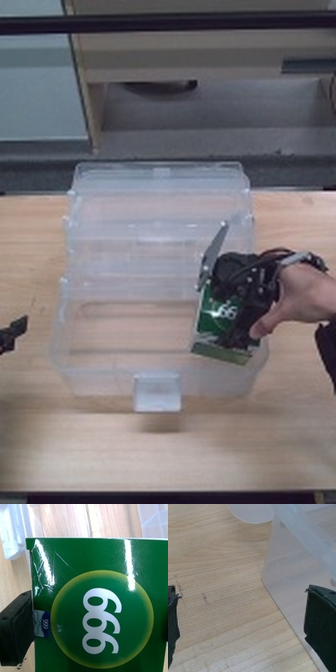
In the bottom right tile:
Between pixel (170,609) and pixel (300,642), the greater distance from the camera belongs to pixel (300,642).
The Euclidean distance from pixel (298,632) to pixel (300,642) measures 0.009 meters.
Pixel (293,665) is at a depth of 0.204 meters.
